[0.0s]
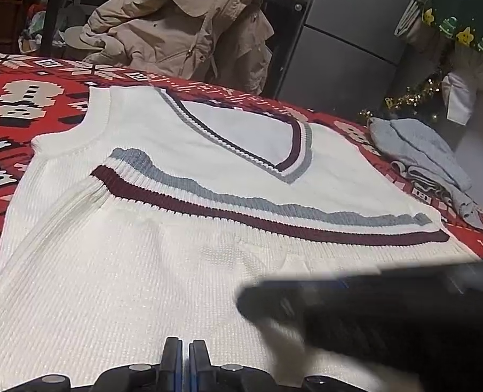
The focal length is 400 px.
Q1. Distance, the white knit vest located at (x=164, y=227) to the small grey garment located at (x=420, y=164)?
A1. 45.2 cm.

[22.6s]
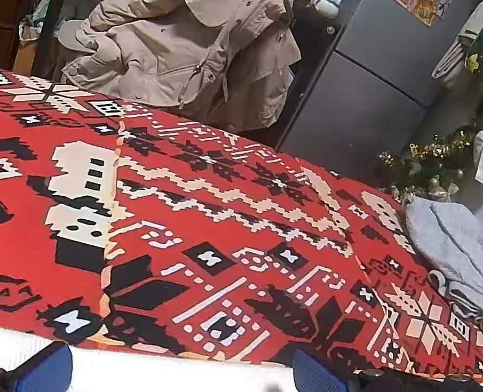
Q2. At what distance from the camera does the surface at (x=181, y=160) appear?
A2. 36.2 cm.

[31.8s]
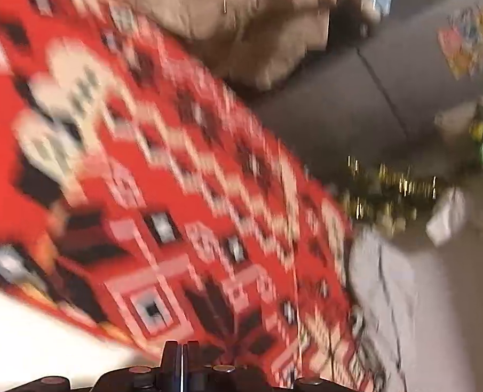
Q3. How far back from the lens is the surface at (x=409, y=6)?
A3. 127.6 cm.

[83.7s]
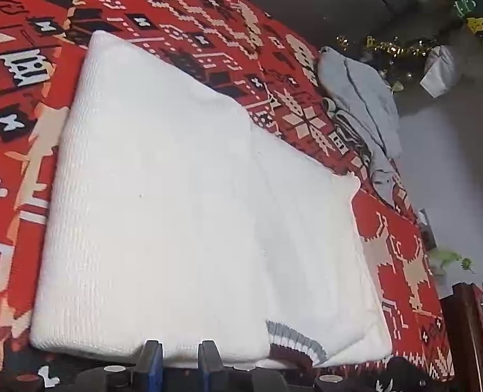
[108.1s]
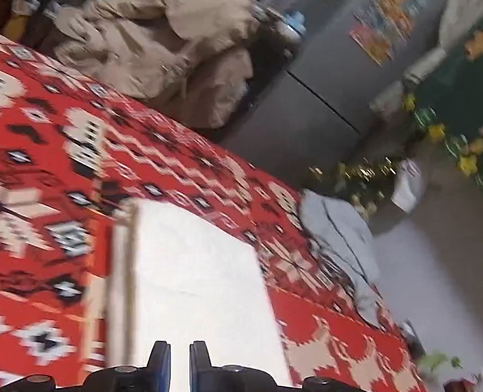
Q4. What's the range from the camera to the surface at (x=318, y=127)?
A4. 176.4 cm.

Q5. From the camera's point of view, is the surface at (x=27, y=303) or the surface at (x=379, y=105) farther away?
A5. The surface at (x=379, y=105).

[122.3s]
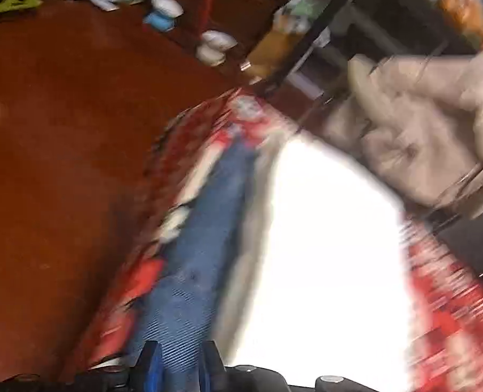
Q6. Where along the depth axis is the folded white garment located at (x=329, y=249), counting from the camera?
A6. 24.9 cm.

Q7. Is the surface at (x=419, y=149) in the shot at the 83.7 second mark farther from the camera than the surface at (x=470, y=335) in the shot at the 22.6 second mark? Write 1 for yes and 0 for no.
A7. 1

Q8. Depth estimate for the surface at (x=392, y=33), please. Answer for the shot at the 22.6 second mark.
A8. 134.3 cm.

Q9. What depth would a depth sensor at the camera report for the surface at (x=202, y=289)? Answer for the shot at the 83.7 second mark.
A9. 20.9 cm.

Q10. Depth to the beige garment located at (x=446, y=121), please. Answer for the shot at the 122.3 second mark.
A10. 92.9 cm.

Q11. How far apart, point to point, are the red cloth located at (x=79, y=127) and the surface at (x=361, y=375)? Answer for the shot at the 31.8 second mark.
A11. 38.2 cm.

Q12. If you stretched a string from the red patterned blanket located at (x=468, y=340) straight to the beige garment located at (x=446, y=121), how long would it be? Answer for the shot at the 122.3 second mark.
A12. 64.9 cm.

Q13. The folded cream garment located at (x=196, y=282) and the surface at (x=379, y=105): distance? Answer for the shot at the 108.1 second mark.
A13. 147.8 cm.

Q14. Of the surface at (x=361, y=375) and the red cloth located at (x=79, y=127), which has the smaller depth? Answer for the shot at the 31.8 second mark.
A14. The red cloth located at (x=79, y=127).

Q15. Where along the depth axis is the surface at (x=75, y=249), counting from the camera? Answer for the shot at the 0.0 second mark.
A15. 18.4 cm.

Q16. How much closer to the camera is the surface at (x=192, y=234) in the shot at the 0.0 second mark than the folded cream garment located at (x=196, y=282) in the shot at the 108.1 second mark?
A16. 4.2 cm.

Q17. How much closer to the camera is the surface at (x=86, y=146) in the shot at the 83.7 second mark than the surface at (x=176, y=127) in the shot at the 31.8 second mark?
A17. 11.7 cm.

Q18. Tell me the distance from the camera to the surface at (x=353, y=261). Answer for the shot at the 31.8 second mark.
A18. 49.1 cm.

